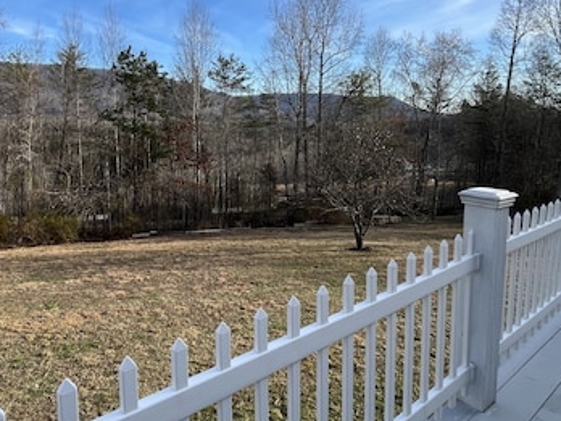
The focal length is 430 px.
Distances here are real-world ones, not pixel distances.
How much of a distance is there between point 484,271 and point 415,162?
15.5 metres

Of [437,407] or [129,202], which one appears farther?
[129,202]

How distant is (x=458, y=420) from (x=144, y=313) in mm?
3048

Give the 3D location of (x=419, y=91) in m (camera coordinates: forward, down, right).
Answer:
(17.87, -4.90, 5.53)

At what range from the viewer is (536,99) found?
16.8 m

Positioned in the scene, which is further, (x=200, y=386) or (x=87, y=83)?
(x=87, y=83)

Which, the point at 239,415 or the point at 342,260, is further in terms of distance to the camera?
the point at 342,260

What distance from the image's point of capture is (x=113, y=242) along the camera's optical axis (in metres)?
10.7

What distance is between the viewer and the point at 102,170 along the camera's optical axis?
43.9 feet

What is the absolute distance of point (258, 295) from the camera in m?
4.96

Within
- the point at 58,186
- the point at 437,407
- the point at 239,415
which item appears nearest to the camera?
the point at 437,407

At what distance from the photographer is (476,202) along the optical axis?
84.3 inches

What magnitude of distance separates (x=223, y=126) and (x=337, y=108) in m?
4.46

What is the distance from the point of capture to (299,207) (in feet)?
49.5

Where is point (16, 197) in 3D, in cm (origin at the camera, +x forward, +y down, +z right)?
(1181, -38, -781)

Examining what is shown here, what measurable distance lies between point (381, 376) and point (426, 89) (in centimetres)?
1652

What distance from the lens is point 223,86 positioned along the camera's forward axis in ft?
50.6

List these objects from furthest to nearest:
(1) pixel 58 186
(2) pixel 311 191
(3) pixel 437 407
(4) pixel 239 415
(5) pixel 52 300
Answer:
1. (2) pixel 311 191
2. (1) pixel 58 186
3. (5) pixel 52 300
4. (4) pixel 239 415
5. (3) pixel 437 407

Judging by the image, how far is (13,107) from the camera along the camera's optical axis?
1225 centimetres

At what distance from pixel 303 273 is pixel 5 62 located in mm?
11868

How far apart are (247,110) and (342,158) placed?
7944 millimetres

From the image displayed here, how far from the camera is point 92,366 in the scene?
3.23m

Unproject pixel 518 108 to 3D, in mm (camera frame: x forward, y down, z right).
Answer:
(17458, -3981, 8927)
